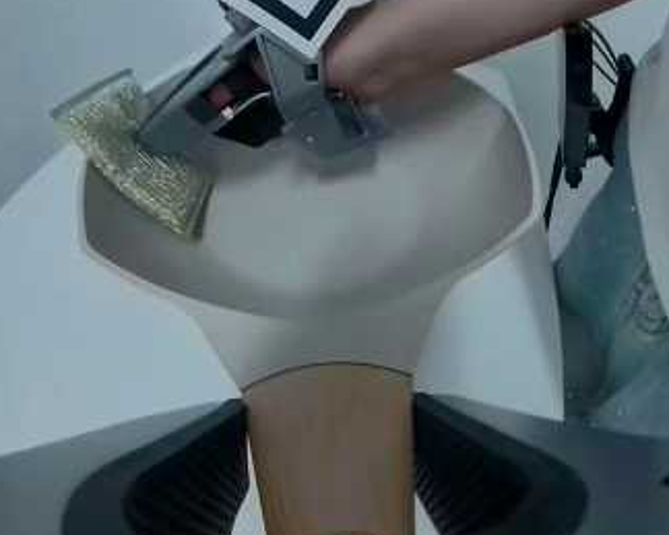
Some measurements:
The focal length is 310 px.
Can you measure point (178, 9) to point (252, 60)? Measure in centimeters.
Straight line: 64.5 cm.
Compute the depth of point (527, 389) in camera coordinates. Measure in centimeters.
Roughly 19.4 cm.
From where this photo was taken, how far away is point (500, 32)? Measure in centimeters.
Roughly 14.6 cm.
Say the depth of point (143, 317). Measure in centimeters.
It's roughly 22.2 cm from the lens.
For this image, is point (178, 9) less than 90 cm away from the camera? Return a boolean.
True
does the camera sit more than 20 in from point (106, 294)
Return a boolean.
False
